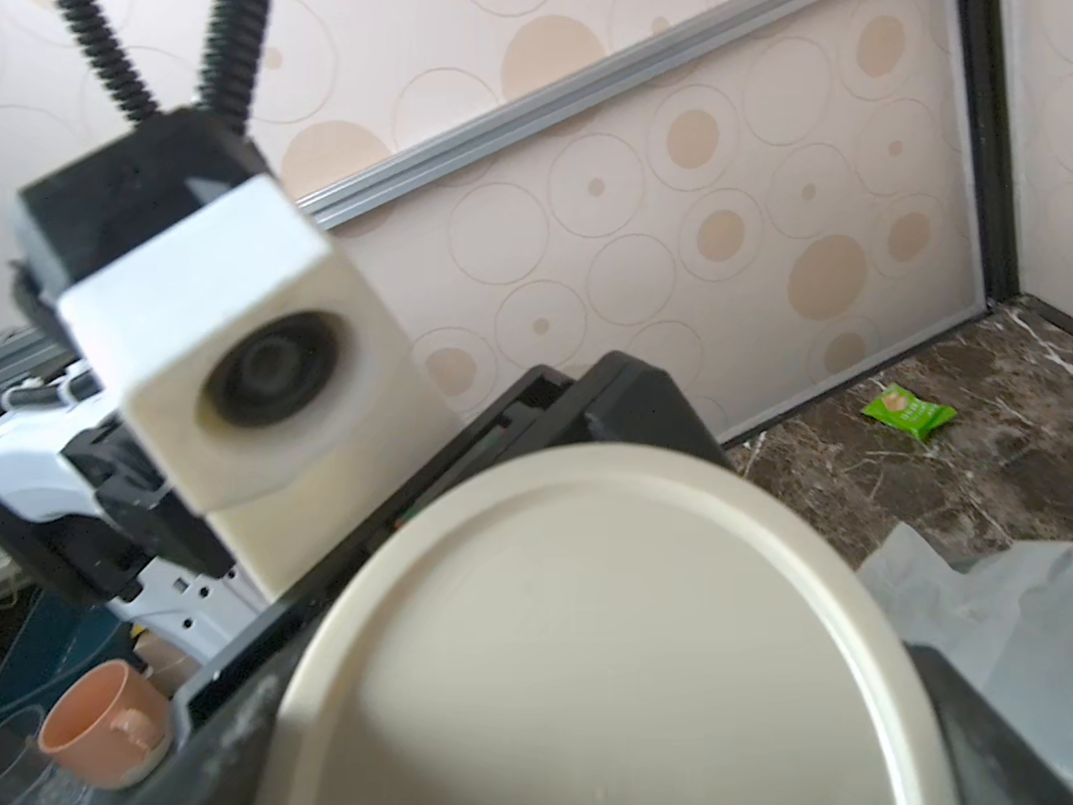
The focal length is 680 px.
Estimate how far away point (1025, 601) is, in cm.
26.4
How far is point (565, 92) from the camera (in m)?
0.63
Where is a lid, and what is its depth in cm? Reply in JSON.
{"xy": [604, 702], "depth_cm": 8.2}
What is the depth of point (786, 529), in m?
0.09
